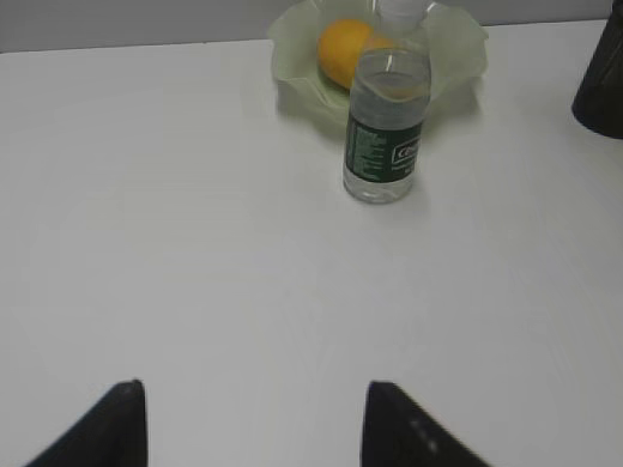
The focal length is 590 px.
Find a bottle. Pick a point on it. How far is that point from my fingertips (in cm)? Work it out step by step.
Where the fingertips would meet: pixel (250, 422), depth ≈ 12.0 cm
Bottle: pixel (392, 78), depth ≈ 42.3 cm
Ahead = object depth - fingertip depth = 42.3 - 12.0 = 30.3 cm
Right of the fingertips ≈ 10.7 cm
Down from the fingertips ≈ -16.7 cm
Distance = √(ahead² + right² + down²) = √(30.3² + 10.7² + (-16.7)²) = 36.2 cm
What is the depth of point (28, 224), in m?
0.506
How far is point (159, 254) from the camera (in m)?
0.475
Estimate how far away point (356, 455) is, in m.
0.355
